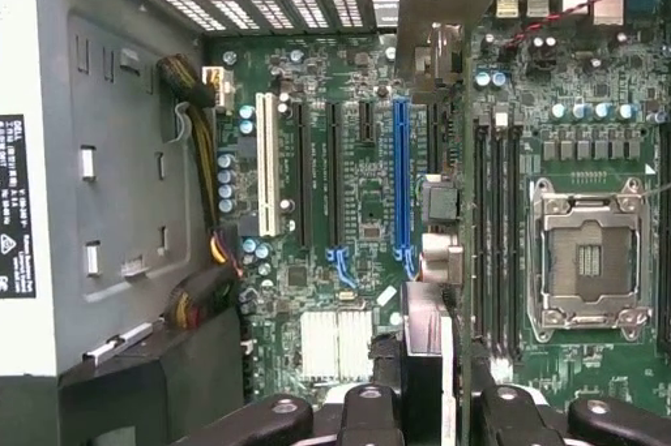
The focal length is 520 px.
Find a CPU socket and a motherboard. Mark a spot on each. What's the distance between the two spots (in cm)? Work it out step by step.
CPU socket: at (589, 237), depth ≈ 31.6 cm
Motherboard: at (601, 137), depth ≈ 31.5 cm
Difference across the image ≈ 6.2 cm
Depth difference = 31.6 - 31.5 = 0.1 cm
Total distance = sqrt(difference across the image^2 + depth difference^2) = sqrt(6.2^2 + 0.1^2) = 6.2 cm
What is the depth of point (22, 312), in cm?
17.9
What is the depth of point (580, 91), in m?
0.32
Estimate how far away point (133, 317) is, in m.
0.23
